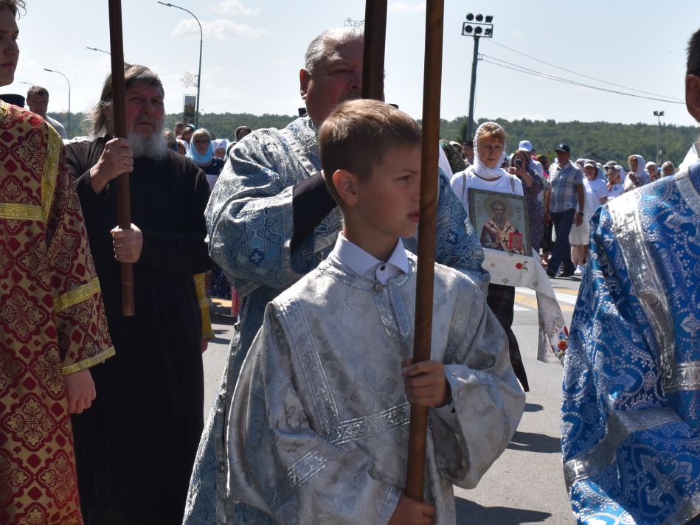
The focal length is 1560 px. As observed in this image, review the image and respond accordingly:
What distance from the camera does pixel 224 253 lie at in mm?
3981

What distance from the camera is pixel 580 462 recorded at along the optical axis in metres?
3.02

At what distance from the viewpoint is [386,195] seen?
11.2ft

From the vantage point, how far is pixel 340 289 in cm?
337

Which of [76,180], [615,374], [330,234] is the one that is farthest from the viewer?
[76,180]

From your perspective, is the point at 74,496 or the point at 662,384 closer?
the point at 662,384

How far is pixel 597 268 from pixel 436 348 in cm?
45

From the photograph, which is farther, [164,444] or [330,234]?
[164,444]

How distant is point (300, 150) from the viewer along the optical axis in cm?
418

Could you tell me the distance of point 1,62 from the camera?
4.68 m

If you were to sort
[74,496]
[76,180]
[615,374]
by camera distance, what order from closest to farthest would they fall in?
[615,374] → [74,496] → [76,180]

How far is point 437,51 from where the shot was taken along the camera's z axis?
123 inches

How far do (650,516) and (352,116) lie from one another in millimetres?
1103

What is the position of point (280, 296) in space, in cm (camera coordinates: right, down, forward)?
(-15, 7, 335)

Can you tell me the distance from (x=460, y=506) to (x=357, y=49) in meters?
4.13

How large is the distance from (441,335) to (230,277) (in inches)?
38.9

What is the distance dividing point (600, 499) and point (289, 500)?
66 cm

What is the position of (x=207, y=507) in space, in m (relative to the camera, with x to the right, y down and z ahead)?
(-0.35, 0.61, 3.90)

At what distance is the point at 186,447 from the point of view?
6.01 m

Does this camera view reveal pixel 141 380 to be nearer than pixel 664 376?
No

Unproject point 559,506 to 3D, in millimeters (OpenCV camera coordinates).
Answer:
(1046, 1217, 7806)

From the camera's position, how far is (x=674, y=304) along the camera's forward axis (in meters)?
2.96

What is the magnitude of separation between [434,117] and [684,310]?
0.61 metres
